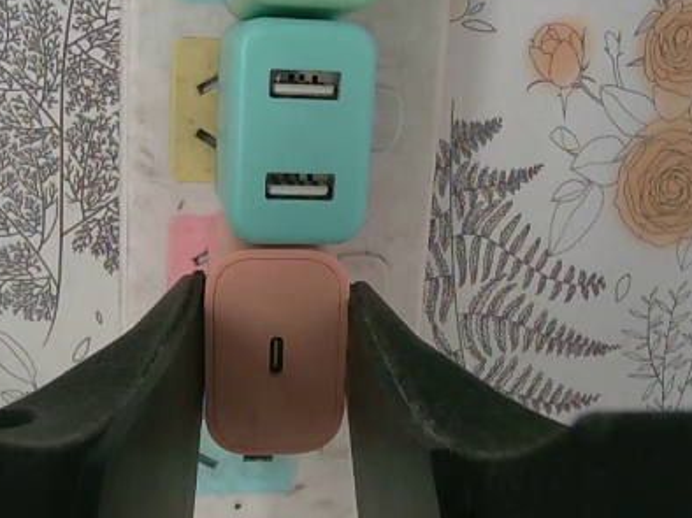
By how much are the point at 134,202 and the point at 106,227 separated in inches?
1.38

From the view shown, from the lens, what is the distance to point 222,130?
132 mm

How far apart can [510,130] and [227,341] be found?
0.118m

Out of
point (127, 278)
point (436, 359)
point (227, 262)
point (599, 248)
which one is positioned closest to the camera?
point (436, 359)

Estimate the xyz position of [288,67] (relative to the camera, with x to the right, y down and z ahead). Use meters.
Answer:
(-0.010, -0.033, 0.115)

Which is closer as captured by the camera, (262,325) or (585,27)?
(262,325)

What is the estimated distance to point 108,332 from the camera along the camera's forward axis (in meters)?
0.199

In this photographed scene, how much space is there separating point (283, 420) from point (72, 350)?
0.091 metres

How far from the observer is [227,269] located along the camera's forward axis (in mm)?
126

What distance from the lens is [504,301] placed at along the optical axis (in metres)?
0.223

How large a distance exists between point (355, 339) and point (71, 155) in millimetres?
105

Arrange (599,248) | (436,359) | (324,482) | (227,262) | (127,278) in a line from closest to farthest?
(436,359) < (227,262) < (127,278) < (324,482) < (599,248)

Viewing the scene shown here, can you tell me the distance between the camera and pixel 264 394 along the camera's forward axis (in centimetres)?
13.5

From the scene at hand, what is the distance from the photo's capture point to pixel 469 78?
0.659 feet

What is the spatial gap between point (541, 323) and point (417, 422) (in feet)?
0.528

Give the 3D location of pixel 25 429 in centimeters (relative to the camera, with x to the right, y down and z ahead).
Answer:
(-3.2, 1.7, 6.7)

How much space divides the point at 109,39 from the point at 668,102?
0.545ft

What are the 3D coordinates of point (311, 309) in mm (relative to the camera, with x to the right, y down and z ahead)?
(-7, 9, 131)

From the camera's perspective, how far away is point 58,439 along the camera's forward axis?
0.060 metres

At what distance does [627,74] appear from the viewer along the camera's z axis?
211 mm

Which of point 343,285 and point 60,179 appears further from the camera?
point 60,179

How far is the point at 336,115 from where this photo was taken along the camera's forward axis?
4.70 inches

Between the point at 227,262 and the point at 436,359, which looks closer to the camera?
the point at 436,359
